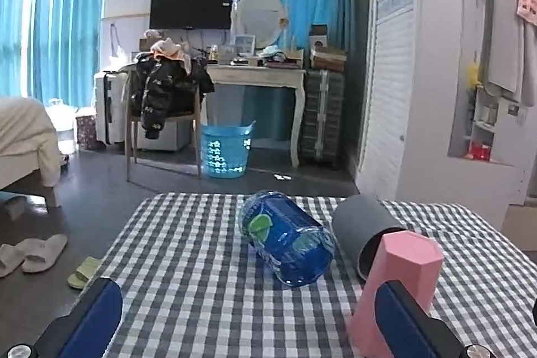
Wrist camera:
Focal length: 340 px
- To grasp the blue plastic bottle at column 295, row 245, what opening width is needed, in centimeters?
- 6.3 cm
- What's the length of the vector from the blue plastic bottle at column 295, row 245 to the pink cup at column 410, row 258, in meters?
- 0.120 m
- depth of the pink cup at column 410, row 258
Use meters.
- 0.218 m
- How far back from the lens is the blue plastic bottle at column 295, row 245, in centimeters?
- 31.6 cm
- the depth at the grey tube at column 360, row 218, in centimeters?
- 35.8 cm
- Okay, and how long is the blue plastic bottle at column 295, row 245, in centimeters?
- 11.8 cm
